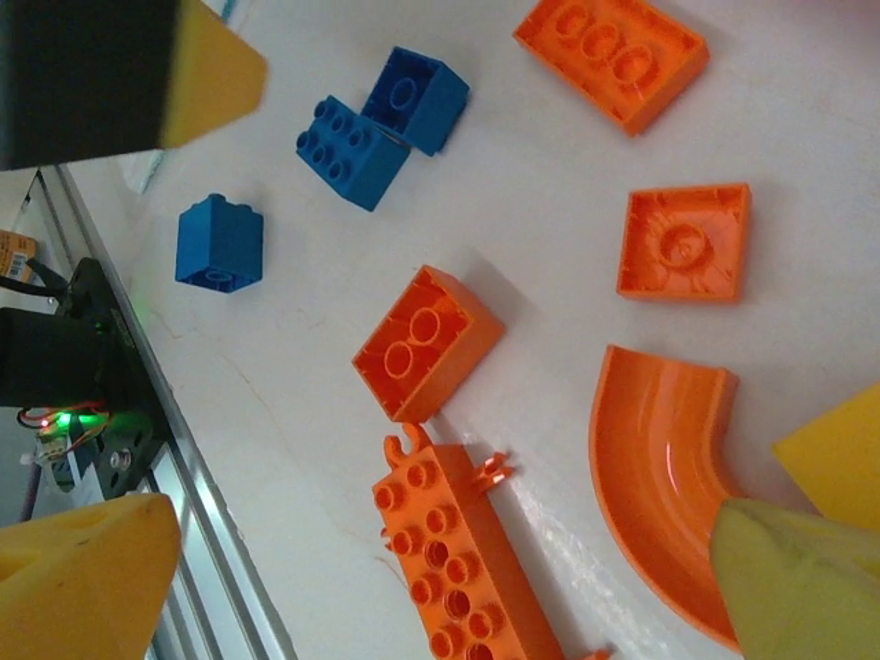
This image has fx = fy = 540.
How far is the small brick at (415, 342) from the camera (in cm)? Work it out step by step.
Physical span: about 3.6 cm
Opposite edges: (385, 317), (462, 382)
Span in pixels = sqrt((462 - 385)^2 + (382 - 317)^2) = 101 px
Distance from the camera = focal length * physical span / span in pixels = 540 * 3.6 / 101 = 19.2 cm
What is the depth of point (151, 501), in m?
0.087
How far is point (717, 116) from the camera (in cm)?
16.2
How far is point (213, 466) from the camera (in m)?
0.288
